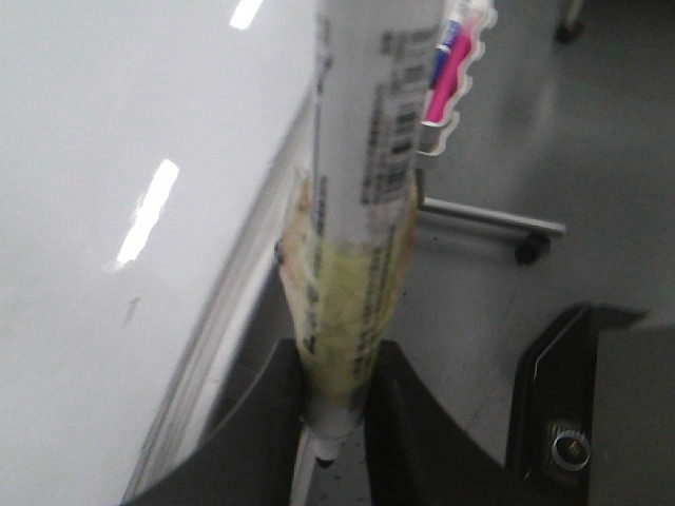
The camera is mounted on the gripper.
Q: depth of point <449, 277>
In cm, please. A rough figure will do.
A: Its depth is about 112 cm.
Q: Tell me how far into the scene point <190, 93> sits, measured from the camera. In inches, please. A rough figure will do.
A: Its depth is about 8 in.
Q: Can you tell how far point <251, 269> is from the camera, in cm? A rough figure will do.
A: Looks like 21 cm.
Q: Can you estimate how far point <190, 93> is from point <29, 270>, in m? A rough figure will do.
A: Approximately 0.09 m.
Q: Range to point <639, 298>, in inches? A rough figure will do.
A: 42 in.
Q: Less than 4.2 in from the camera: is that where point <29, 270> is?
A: No.
